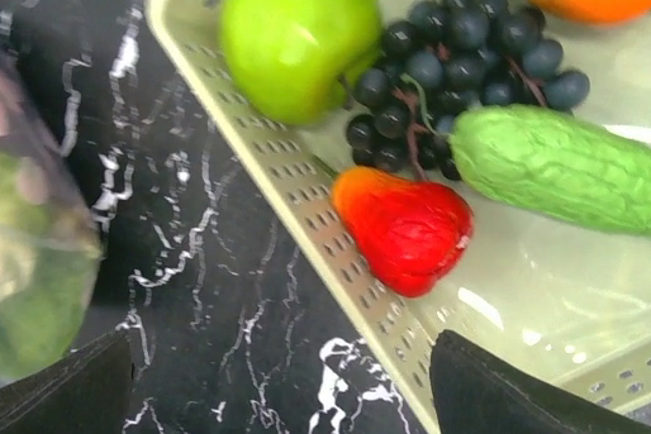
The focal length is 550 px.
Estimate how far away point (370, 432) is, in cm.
35.0
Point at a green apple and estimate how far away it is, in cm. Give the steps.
Location: (298, 32)
Edge pixels: (219, 43), (378, 43)
Size in the image = 378 − 219 = 159 px
True size ≈ 7.4 cm
Depth = focal length × true size / size in the image = 550 × 7.4 / 159 = 25.6 cm
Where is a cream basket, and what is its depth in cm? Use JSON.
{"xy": [295, 196], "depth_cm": 26.5}
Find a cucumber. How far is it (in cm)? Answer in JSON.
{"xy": [574, 172], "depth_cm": 22.8}
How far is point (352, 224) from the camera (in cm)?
27.9
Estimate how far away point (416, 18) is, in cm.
25.6
